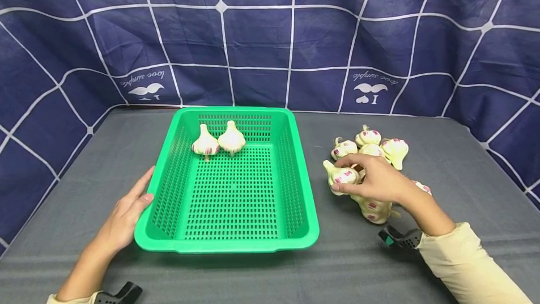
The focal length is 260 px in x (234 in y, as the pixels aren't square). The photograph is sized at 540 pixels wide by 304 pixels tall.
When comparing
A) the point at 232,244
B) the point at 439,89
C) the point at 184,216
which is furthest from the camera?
the point at 439,89

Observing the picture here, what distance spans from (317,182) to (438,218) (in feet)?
0.800

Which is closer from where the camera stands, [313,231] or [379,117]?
[313,231]

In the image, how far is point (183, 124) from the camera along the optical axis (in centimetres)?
55.8

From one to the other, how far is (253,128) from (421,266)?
0.433 metres

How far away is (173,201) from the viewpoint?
474mm

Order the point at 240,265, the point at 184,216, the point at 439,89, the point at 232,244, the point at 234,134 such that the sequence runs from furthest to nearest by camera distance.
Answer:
the point at 439,89
the point at 234,134
the point at 184,216
the point at 240,265
the point at 232,244

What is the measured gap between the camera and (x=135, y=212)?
379 mm

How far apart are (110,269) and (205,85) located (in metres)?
0.501

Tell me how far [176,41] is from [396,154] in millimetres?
586

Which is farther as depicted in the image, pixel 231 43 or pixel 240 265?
pixel 231 43

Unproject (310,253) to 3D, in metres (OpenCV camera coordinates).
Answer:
(0.070, 0.195, 0.474)

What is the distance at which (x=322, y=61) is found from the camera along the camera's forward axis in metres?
0.633

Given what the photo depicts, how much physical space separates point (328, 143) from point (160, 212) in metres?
0.437

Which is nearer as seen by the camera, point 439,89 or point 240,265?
point 240,265

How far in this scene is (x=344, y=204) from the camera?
56.2cm

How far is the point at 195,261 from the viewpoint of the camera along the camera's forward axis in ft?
1.458

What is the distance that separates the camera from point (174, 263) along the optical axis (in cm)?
44.0

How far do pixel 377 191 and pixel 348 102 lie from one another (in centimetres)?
39.4

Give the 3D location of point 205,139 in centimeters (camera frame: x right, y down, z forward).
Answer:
(-14.6, -3.2, 57.9)

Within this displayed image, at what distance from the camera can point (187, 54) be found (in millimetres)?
609

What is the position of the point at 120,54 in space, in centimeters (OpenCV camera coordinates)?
(-34.3, -24.9, 56.5)

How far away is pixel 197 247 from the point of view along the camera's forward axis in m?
0.364
